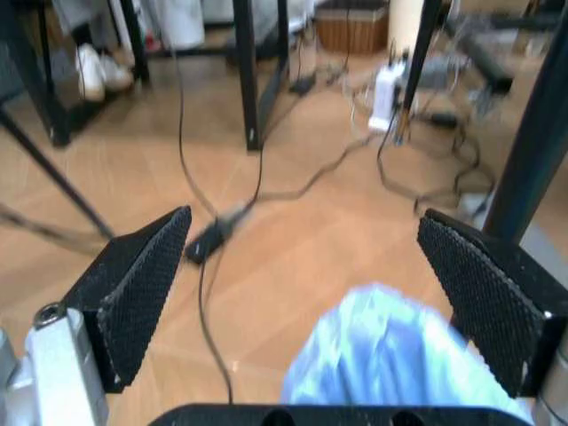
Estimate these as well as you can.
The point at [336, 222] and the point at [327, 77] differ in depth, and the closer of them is the point at [336, 222].
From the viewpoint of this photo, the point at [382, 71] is one hundred nine centimetres away.
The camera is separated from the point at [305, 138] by one hundred thirteen centimetres.
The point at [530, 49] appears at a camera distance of one hundred fifty-eight centimetres.
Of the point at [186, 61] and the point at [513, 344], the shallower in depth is the point at [513, 344].
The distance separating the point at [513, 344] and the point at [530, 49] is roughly two hundred eleven centimetres.
